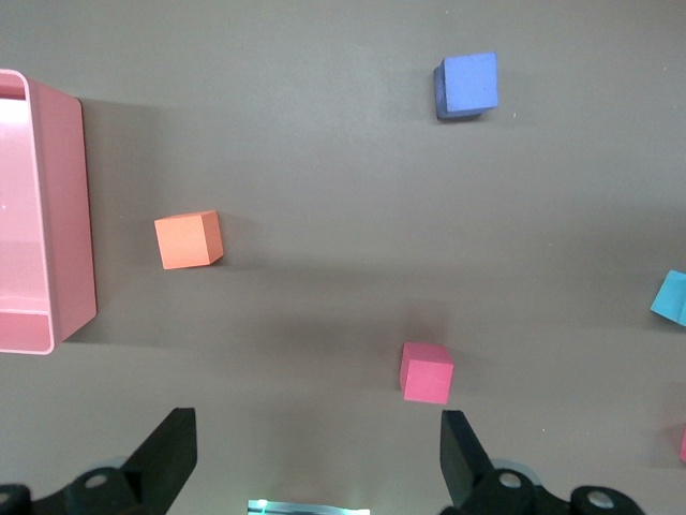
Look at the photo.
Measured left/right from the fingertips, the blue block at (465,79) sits 14.5 cm to the right.
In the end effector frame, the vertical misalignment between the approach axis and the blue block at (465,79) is 24.1 cm up.
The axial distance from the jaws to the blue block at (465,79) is 32.8 cm.
